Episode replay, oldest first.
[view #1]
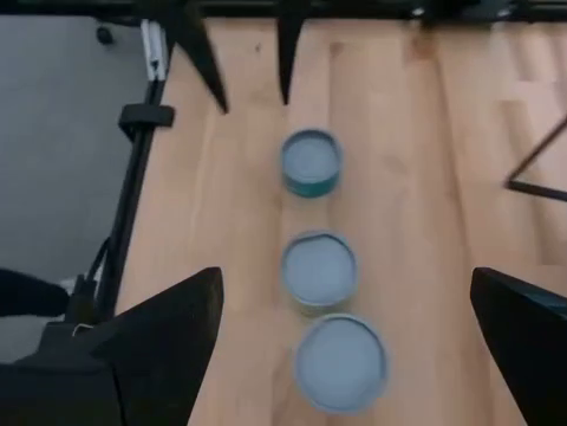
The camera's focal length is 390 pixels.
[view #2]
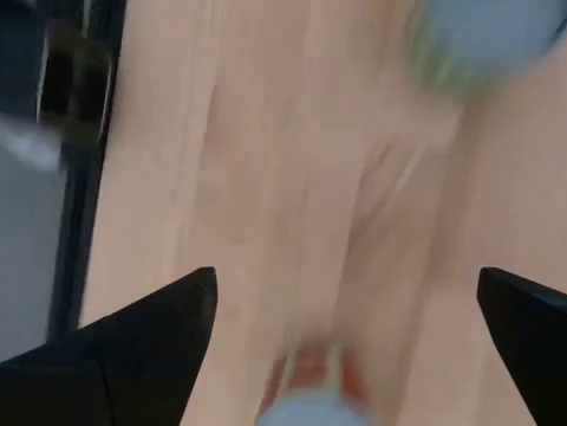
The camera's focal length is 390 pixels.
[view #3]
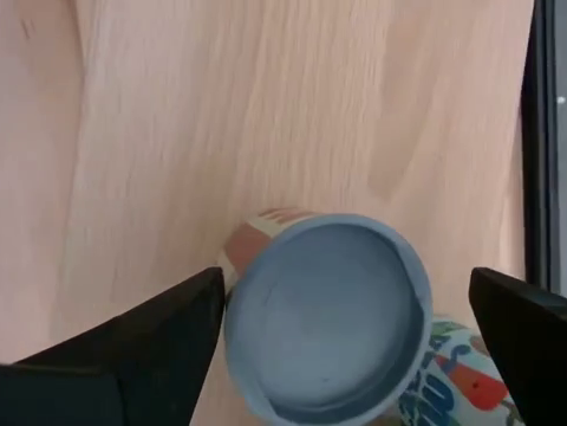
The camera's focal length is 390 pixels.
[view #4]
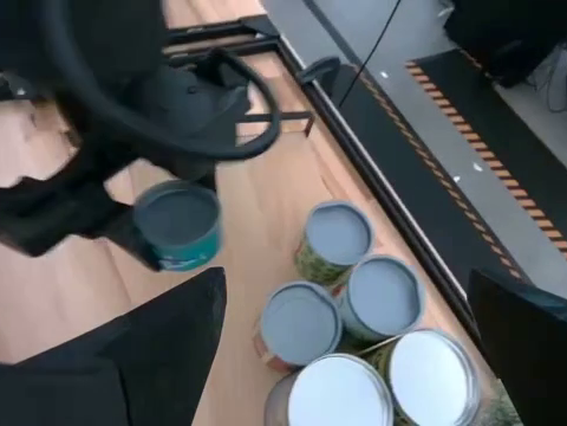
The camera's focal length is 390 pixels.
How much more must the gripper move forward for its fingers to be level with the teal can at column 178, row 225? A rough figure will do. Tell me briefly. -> The teal can at column 178, row 225: 16 cm.
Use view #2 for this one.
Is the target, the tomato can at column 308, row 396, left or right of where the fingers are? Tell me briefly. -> Looks like left.
